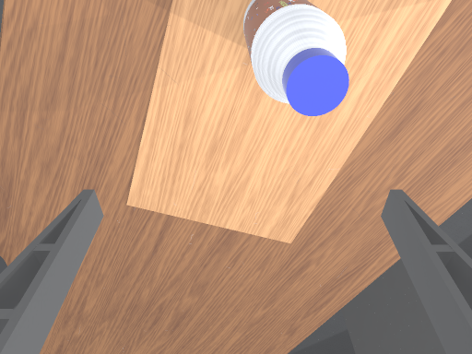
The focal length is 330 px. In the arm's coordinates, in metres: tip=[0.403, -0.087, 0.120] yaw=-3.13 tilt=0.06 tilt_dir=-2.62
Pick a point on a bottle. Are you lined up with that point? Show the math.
Bottle: pixel (297, 53)
Going straight down, the gripper lands at: (229, 44)
Error right in the picture ≈ 0.031 m
Error up in the picture ≈ 0.028 m, ignoring height (the point only appears below the landing spot because of the viewpoint)
Picture right, in the arm's axes = (cos(yaw), sin(yaw)) = (cos(-3.13), sin(-3.13)) = (-1.000, -0.012)
Picture up, in the arm's axes = (-sin(yaw), cos(yaw)) = (0.012, -1.000)
Move = error right * picture right + error up * picture up = 0.031 * (-1.000, -0.012) + 0.028 * (0.012, -1.000) = (-0.031, -0.028) m
Goal = tip + move = (0.403, -0.087) + (-0.031, -0.028) = (0.372, -0.115) m
Length of the move = sqrt((-0.031)^2 + (-0.028)^2) = 0.042 m
Lined up (within 0.02 m)? 0.042 >= 0.02, so no
